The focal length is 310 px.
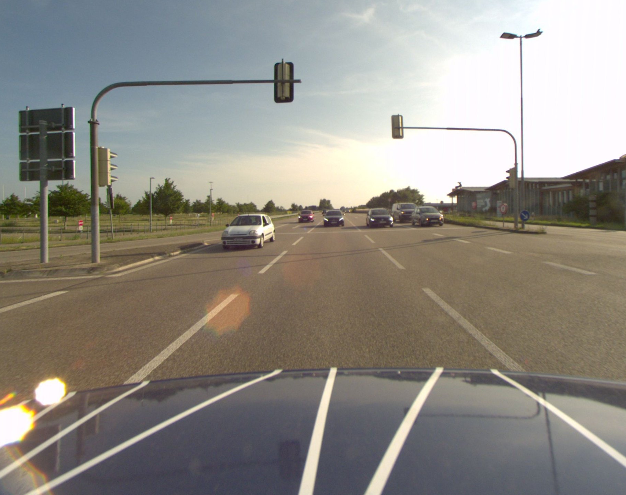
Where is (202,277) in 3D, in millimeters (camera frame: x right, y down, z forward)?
(-2812, 720, 8496)

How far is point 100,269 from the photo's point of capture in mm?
9443

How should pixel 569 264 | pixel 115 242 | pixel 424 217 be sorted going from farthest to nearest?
pixel 424 217 > pixel 115 242 > pixel 569 264

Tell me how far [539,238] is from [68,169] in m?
18.3

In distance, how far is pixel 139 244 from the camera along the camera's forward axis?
18044 millimetres

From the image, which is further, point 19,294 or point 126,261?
point 126,261

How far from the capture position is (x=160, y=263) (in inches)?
430

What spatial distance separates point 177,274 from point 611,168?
56.6m

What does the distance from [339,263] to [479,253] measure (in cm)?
483

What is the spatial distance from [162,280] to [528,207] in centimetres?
7054

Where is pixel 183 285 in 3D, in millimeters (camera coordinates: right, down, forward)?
(-2946, 838, 7599)

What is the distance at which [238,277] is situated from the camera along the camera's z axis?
8163 millimetres

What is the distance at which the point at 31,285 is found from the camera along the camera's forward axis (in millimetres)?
8445

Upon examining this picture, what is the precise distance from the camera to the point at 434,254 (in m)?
10.5

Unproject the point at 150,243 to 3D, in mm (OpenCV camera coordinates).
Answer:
(-8971, -315, 18212)

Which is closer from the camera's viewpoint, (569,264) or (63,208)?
(569,264)

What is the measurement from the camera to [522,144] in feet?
50.2

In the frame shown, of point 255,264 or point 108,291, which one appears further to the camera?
point 255,264

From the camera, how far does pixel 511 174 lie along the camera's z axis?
16.4 metres

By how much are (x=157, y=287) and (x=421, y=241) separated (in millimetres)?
10746

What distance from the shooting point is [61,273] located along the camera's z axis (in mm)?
9078

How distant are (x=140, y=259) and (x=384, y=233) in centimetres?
1336

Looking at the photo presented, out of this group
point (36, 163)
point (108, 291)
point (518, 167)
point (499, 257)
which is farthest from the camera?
point (518, 167)
